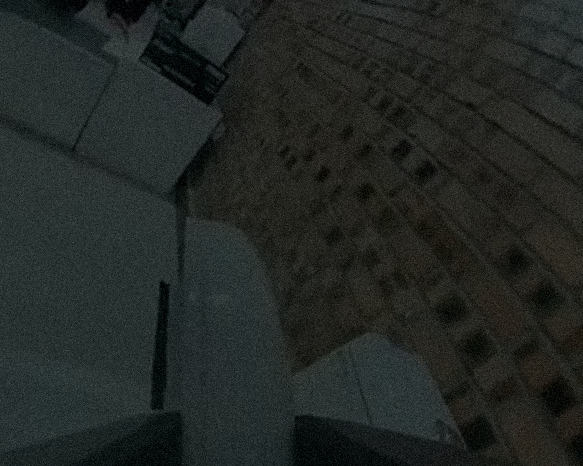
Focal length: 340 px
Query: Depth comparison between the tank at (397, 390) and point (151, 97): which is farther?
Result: point (151, 97)
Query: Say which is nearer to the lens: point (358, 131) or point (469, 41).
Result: point (469, 41)
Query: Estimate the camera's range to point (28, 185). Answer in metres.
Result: ~1.006 meters
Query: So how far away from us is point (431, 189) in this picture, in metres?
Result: ~0.663 meters
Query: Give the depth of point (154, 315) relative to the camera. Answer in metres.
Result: ~1.062 meters
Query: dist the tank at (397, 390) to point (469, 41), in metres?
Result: ~0.770 meters
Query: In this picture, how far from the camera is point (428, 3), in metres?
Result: ~0.862 meters
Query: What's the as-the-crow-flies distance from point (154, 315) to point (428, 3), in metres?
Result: ~1.294 meters
